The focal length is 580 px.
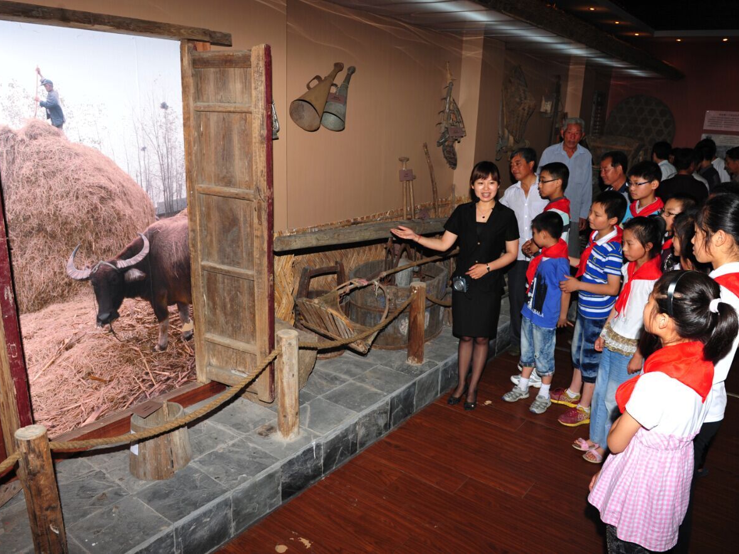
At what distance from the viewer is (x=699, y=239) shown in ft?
10.1

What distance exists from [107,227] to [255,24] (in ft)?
6.99

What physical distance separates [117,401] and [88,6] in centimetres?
281

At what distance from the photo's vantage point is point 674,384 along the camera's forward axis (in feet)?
7.79

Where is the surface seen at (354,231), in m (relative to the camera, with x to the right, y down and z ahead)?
(-0.16, -0.47, 5.98)

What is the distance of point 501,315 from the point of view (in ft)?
23.3

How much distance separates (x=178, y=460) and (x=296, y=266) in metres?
2.69

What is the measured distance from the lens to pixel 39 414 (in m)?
4.03

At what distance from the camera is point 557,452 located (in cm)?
475

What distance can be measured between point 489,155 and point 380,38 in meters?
2.73

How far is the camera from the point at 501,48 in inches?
326

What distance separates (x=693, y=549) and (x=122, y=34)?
16.9 ft

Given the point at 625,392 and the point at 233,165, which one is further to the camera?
the point at 233,165

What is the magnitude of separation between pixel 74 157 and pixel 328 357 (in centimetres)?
291

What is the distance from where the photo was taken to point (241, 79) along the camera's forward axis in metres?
4.10

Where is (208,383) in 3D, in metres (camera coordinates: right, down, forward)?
(-1.41, 0.93, 5.06)

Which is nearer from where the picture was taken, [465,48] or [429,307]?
[429,307]

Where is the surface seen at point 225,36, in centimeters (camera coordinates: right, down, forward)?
(-113, -189, 455)

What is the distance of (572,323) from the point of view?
7462 millimetres

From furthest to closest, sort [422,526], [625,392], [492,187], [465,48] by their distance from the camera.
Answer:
[465,48] > [492,187] > [422,526] > [625,392]

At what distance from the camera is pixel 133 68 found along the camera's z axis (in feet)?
13.7

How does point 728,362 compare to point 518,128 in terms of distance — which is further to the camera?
point 518,128

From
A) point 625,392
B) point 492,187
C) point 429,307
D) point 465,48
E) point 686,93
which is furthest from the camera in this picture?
point 686,93
